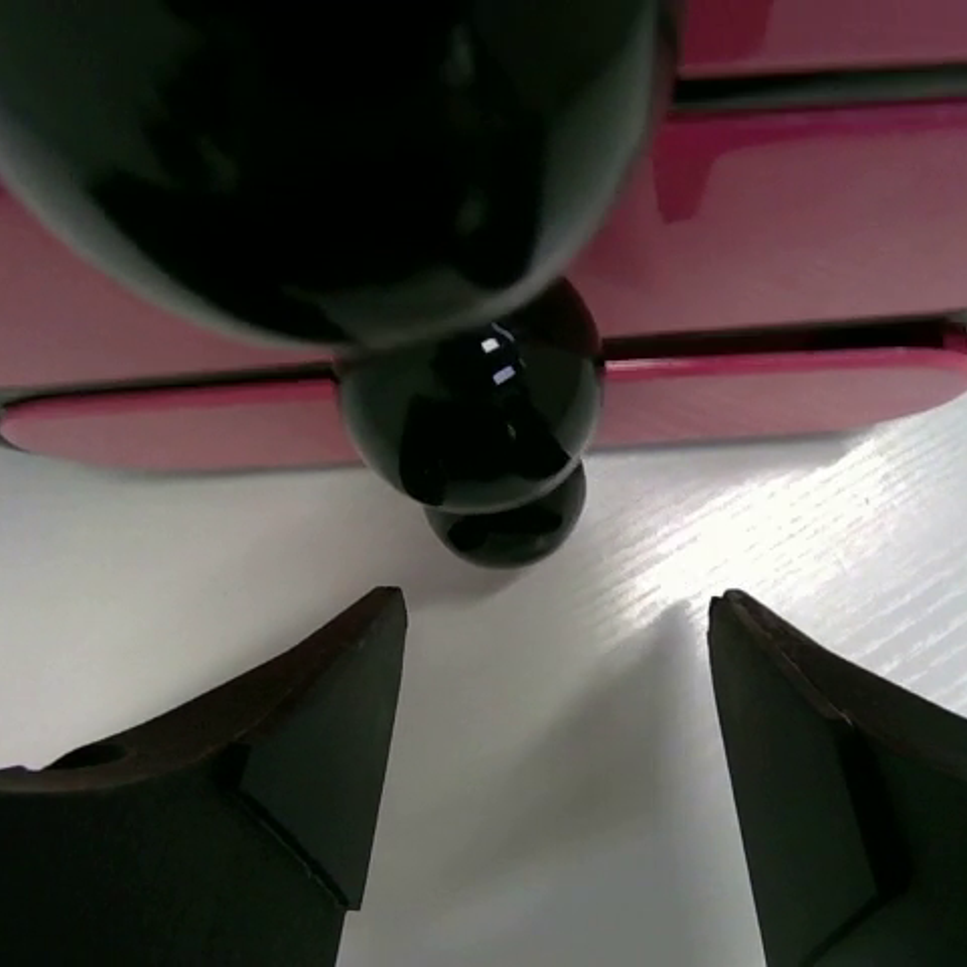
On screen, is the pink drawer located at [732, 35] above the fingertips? Yes.
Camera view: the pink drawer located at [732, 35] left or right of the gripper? Hmm, right.
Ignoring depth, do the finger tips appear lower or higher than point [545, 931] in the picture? In the picture, the finger tips appear higher than point [545, 931].
